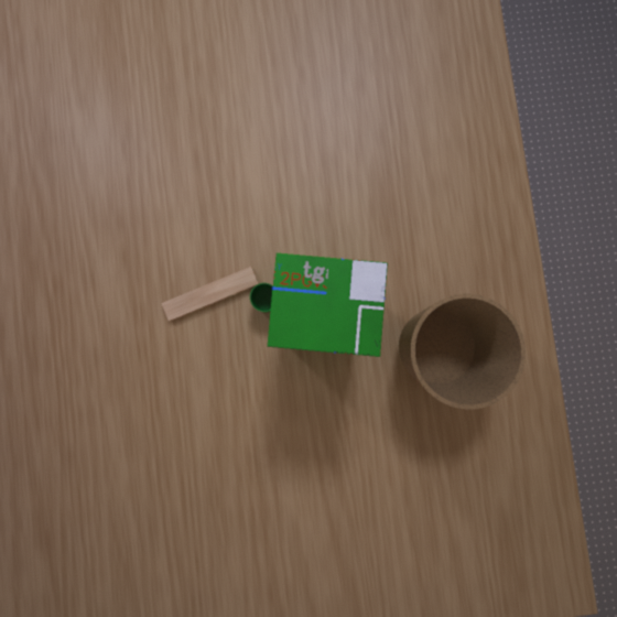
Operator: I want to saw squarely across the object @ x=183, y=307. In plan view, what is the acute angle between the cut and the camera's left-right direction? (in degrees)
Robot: 66°
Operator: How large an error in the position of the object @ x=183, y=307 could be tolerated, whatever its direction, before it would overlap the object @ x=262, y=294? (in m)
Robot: 0.005 m
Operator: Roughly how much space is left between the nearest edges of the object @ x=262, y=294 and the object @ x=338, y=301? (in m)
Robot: 0.006 m
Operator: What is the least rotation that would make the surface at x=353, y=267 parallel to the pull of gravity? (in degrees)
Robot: 90°
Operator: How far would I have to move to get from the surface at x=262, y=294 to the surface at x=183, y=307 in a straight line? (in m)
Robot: 0.091 m
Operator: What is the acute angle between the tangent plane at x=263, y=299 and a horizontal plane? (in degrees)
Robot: 0°
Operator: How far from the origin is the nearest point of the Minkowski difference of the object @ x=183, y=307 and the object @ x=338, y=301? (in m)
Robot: 0.033 m
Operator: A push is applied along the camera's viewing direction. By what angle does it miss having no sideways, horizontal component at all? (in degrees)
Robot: 3°
